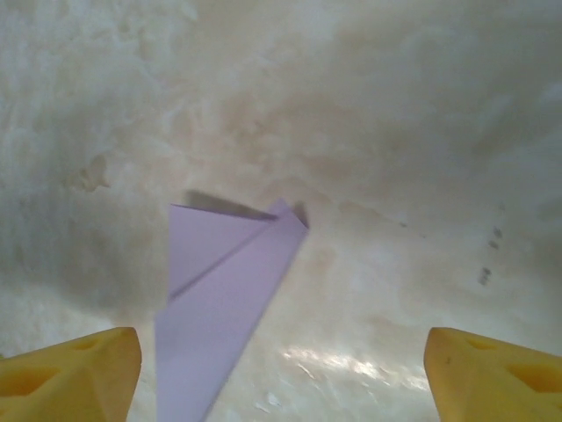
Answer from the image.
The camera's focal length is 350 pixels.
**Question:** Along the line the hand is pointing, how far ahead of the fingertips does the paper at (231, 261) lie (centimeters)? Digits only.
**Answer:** 8.6

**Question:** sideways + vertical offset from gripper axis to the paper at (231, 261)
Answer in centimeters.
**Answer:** left: 2.7, then down: 3.0

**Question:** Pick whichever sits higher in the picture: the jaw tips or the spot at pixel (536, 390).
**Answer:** the jaw tips

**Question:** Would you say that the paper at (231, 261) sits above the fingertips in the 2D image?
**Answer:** yes

